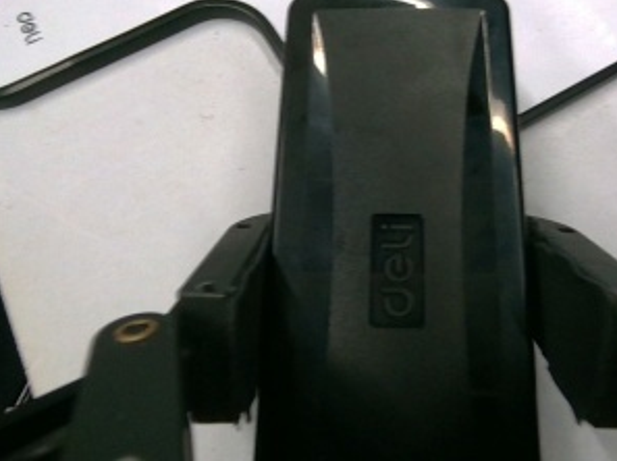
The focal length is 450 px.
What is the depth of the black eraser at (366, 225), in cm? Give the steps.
Physical size ≈ 4.3 cm
Opposite edges: (275, 225), (522, 225)
Apparent size = 522 - 275 = 247 px
Distance from the camera = focal length · physical size / apparent size = 450 · 4.3 / 247 = 7.8 cm
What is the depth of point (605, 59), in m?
0.128
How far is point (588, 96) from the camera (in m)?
0.127
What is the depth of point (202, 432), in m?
0.094
